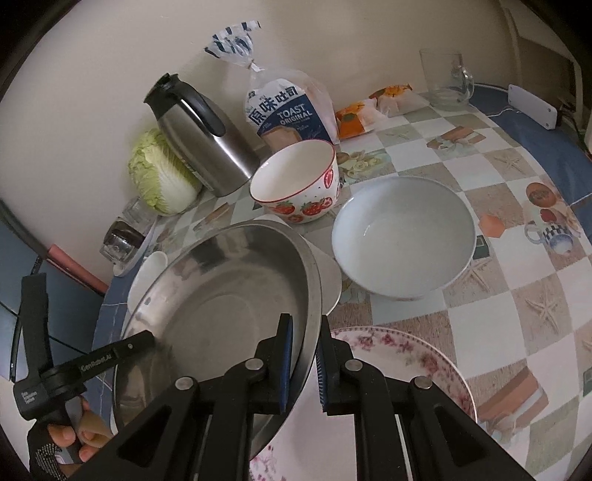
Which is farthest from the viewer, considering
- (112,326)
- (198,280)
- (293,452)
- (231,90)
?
(112,326)

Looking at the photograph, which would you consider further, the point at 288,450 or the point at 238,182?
the point at 238,182

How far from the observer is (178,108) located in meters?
0.292

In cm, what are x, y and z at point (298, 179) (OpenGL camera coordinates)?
(-0.3, 11.2, -30.1)

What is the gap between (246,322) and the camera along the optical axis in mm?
177

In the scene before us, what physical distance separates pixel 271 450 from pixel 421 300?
18.8cm

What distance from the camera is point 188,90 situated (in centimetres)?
24.2

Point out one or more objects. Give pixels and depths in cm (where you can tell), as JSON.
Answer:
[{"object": "pale round bowl", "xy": [403, 237], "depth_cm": 18.6}, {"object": "strawberry bowl", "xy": [296, 185]}, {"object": "floral plate", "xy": [418, 363], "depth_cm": 13.9}]

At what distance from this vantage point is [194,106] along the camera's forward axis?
260 millimetres

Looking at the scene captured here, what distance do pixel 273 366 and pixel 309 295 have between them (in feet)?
0.157

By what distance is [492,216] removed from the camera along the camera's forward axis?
172 mm

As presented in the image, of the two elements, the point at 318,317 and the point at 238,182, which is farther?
the point at 238,182

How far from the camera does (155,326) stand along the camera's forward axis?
213 millimetres

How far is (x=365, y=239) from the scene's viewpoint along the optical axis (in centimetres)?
19.9

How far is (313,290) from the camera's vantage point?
122 millimetres

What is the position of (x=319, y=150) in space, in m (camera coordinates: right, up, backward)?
(0.025, 0.142, -0.265)

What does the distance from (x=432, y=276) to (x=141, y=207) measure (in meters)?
0.733

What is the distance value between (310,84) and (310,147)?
5.19 inches
